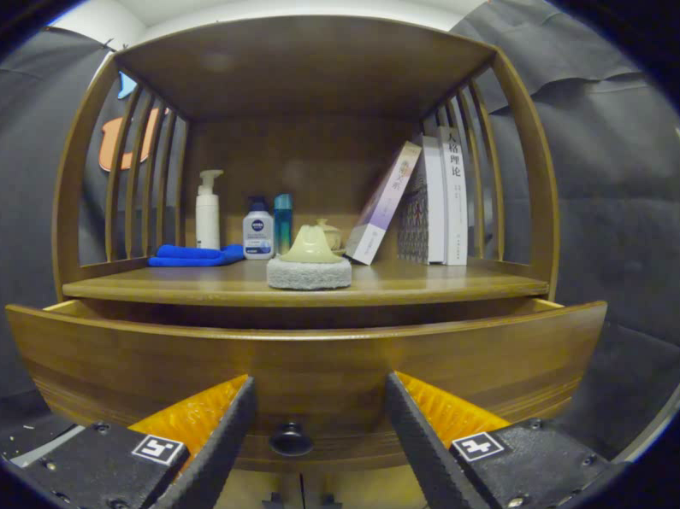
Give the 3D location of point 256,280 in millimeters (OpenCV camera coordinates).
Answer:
(-87, 31, 277)

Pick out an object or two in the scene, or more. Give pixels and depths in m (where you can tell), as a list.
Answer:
- soft blue cloth (193, 255): 0.405 m
- rough grey sponge (309, 273): 0.221 m
- dark glossy knob (291, 439)

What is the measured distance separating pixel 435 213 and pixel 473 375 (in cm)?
32.1

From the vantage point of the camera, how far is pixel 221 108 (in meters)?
0.476

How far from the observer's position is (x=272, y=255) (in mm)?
538

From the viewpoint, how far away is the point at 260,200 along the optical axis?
0.526 metres

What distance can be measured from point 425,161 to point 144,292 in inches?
17.28

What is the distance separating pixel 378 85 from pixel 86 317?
0.610 m

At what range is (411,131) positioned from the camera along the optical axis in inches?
22.62

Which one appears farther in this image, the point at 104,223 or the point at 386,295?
the point at 104,223

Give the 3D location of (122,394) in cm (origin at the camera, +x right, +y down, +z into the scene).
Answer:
(-15.2, 11.2, 12.2)

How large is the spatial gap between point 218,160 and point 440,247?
49.4 centimetres

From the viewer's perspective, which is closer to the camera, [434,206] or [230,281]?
[230,281]

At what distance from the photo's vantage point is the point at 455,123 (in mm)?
417

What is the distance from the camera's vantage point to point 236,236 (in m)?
0.554

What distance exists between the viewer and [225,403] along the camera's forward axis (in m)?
0.102

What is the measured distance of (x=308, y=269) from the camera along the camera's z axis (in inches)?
8.75

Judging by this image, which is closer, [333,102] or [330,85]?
[330,85]
